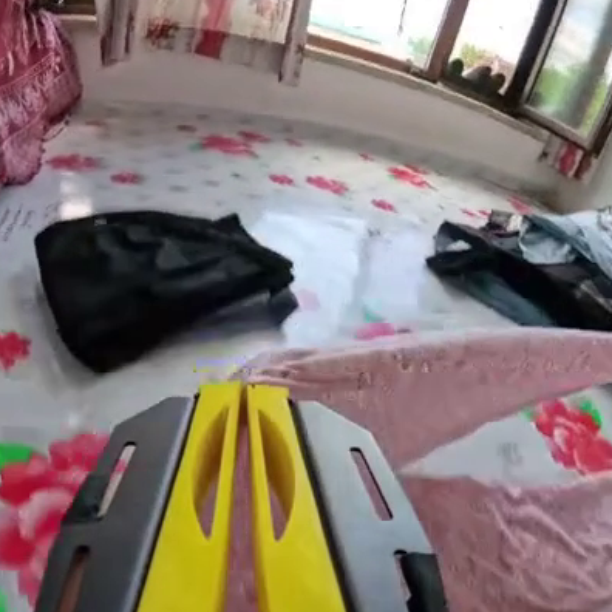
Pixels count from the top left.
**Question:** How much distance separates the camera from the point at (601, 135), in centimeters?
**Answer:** 178.4

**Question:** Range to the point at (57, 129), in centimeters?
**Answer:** 117.7

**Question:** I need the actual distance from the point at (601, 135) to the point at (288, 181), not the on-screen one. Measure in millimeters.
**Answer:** 1661

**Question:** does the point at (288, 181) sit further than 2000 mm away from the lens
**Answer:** No.

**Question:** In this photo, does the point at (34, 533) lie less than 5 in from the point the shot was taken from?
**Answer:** No.

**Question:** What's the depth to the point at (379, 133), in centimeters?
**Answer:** 184.8

